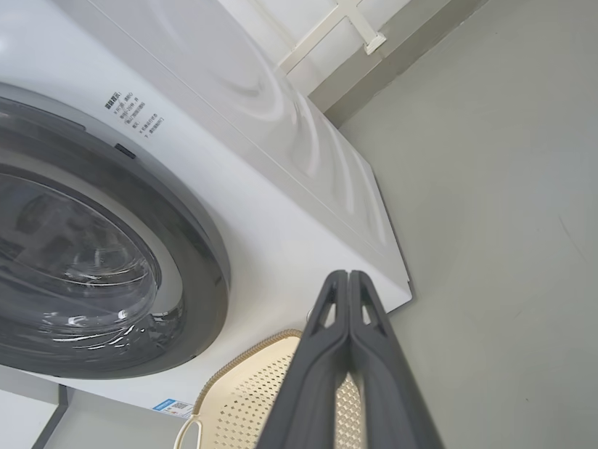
The photo places the spot at (539, 218) at a depth of 48 cm.
Looking through the camera, the spot at (174, 248) is about 41 cm away.
Looking through the camera, the spot at (538, 24) is about 72 cm away.
Of the spot at (36, 390) and the spot at (586, 285), the one farther from the camera is the spot at (36, 390).
The range from the camera to the spot at (145, 67) is 34 cm.
The range from the camera to the spot at (535, 406) is 36 cm.
